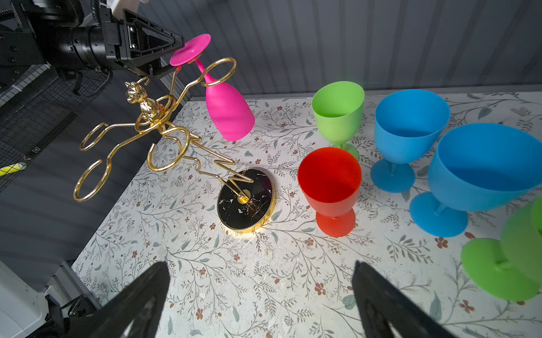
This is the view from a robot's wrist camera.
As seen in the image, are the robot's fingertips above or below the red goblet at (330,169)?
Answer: below
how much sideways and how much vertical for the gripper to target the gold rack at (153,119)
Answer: 13.9 centimetres left, then 2.5 centimetres up
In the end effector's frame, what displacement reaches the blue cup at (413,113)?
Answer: 23.7 centimetres right, then 2.3 centimetres up, then 22.8 centimetres forward
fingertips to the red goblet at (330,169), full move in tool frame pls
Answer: 11.4 centimetres right, then 5.5 centimetres down, then 20.3 centimetres forward
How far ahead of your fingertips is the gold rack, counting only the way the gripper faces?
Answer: 19.0 centimetres
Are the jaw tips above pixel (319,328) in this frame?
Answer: yes
